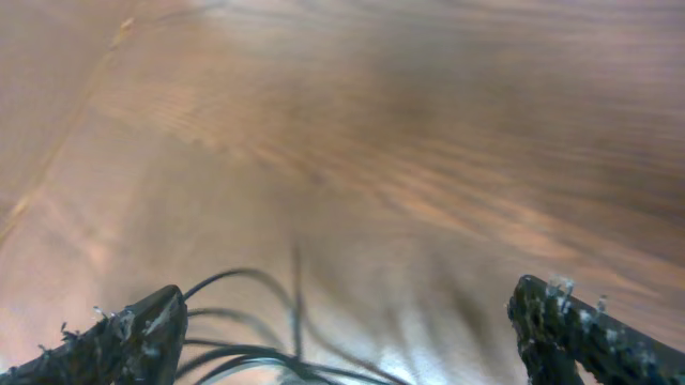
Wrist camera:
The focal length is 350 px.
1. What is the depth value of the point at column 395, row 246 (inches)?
11.8
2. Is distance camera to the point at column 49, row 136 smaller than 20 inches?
No.
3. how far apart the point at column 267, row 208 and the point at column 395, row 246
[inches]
6.2
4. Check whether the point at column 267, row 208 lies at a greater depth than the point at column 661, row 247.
Yes.
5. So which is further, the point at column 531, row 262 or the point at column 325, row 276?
point at column 325, row 276
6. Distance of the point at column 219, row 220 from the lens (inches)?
16.3
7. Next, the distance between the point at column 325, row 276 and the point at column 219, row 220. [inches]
6.5
